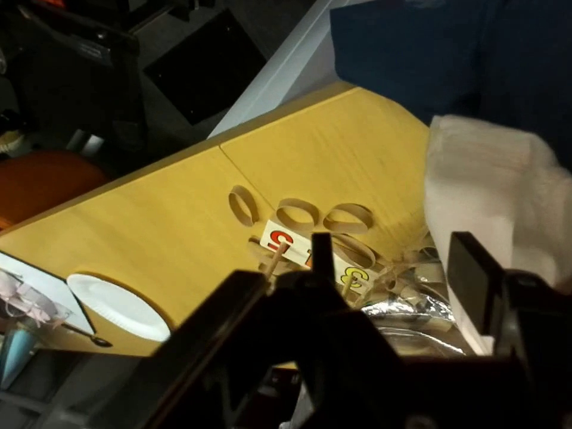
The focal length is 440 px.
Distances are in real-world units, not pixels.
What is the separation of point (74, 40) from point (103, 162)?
111.1cm

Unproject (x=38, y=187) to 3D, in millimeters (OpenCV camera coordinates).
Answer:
(-650, -70, 1208)

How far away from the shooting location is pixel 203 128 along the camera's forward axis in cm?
149.8

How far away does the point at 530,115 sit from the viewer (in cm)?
21.0

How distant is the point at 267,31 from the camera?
118.4cm

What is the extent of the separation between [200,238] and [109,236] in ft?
0.63

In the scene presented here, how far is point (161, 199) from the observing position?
1.789ft

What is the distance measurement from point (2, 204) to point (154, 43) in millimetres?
600

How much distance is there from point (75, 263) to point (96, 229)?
0.600 feet

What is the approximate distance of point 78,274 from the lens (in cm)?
84.2

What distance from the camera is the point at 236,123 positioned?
1.494 ft

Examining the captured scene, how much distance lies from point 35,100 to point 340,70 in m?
0.36

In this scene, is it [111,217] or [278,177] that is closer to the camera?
[278,177]

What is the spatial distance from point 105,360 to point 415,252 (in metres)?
1.24

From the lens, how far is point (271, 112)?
390 mm

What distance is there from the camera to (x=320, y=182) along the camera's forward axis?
15.99 inches

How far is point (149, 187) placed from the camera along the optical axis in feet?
1.75

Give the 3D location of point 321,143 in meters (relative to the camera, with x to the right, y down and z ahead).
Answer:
(0.030, -0.061, 0.370)

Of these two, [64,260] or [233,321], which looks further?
[64,260]

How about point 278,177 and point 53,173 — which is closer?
point 278,177

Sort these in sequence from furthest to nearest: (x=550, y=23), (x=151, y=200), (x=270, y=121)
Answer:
(x=151, y=200) > (x=270, y=121) > (x=550, y=23)

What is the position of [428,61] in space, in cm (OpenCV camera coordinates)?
(8.4, -9.1, 25.4)

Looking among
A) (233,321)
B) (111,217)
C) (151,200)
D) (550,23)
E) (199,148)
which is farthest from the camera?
(111,217)
